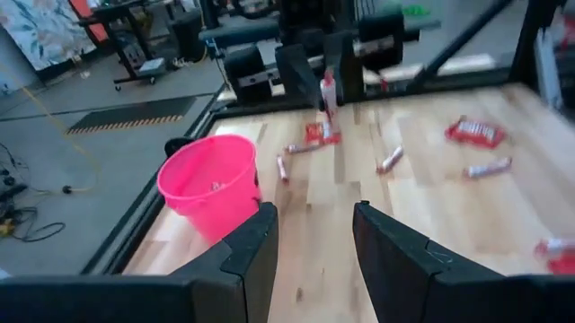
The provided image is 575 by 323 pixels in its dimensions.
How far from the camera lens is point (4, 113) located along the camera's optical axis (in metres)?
4.183

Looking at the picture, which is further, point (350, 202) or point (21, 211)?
point (21, 211)

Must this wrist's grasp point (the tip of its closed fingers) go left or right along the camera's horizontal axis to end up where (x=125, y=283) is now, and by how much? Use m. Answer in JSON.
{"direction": "left", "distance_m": 0.030}

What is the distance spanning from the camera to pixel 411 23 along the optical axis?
907 millimetres

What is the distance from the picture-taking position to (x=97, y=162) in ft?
8.425

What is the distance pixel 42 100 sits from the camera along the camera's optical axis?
437.0 centimetres

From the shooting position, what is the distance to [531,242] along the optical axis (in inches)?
13.69

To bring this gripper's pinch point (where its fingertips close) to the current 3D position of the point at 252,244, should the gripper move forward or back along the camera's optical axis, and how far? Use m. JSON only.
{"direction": "back", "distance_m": 0.037}

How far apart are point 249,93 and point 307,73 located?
0.300ft

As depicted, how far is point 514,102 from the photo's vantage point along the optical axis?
1.896 feet

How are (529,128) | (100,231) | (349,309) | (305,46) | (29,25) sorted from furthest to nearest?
(29,25)
(100,231)
(529,128)
(349,309)
(305,46)

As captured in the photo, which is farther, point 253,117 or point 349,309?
point 253,117

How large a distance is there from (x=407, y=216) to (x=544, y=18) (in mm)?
490

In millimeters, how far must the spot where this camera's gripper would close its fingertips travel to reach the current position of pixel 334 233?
323

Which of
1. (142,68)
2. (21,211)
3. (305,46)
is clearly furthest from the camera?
(142,68)

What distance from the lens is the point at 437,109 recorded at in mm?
613

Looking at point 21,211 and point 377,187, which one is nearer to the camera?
point 377,187

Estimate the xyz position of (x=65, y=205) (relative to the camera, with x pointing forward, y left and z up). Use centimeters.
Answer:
(214.5, 167.6, -31.1)

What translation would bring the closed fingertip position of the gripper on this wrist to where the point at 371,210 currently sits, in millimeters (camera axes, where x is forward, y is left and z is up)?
(-10, -18, 3)

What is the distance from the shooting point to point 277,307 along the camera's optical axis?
0.350m

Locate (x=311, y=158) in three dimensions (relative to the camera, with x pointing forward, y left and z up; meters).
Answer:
(0.568, -0.041, 0.011)

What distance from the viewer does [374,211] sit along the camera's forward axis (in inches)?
3.73

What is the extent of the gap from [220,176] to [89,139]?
3159mm

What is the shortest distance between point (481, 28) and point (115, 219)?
2.124m

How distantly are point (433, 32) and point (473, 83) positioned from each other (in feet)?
1.200

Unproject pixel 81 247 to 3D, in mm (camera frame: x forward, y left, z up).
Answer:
(1761, 1276, -508)

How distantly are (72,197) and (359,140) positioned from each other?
2.456 meters
